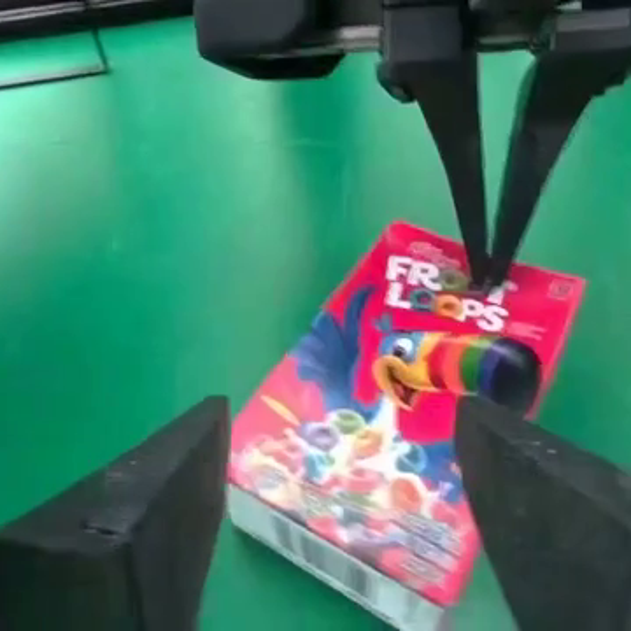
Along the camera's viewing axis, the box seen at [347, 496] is 14.3 cm out.
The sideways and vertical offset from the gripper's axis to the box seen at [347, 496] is 0.4 cm to the right and 3.6 cm down.
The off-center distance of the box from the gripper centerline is 0.4 cm to the right.
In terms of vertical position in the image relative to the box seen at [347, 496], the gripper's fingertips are further up.
